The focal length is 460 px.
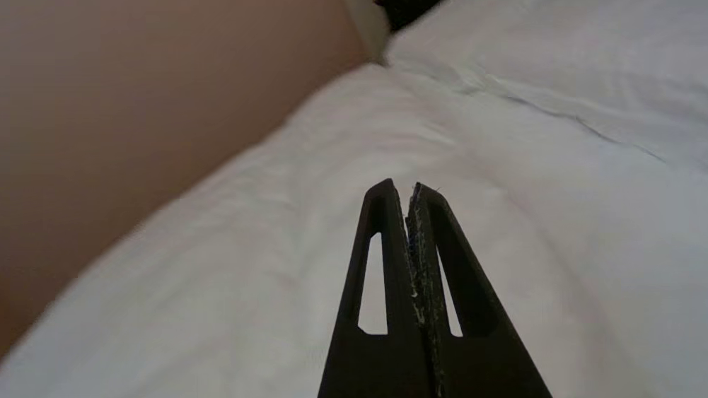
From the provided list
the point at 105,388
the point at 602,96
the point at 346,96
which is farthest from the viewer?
the point at 346,96

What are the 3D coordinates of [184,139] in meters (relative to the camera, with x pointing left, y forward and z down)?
(0.892, 2.472, -0.312)

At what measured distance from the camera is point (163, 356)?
802 mm

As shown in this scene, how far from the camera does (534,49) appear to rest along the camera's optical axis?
0.827 m

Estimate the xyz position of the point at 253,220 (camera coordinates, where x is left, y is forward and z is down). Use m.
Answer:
(0.242, 1.115, 0.052)

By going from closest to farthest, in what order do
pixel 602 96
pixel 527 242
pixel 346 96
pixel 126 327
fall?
pixel 527 242 < pixel 602 96 < pixel 126 327 < pixel 346 96

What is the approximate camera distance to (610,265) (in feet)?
1.519

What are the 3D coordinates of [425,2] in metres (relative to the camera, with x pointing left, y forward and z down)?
(-0.295, 1.902, -0.808)

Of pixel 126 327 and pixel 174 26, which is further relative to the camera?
pixel 174 26

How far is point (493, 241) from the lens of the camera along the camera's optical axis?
436mm

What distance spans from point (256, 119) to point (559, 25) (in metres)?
1.911

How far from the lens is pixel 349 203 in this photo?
714 millimetres

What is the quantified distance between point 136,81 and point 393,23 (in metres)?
1.293

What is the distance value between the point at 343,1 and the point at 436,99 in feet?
4.814

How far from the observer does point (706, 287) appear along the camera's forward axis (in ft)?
1.278

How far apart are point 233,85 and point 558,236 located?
2184 millimetres

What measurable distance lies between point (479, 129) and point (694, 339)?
2.020 ft

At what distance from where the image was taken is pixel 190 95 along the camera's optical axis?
94.59 inches

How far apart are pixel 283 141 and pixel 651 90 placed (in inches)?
48.58

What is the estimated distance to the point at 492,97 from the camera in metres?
0.986

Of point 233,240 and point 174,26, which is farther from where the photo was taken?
point 174,26

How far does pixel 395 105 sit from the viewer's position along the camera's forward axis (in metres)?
1.085

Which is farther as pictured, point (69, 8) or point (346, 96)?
point (69, 8)
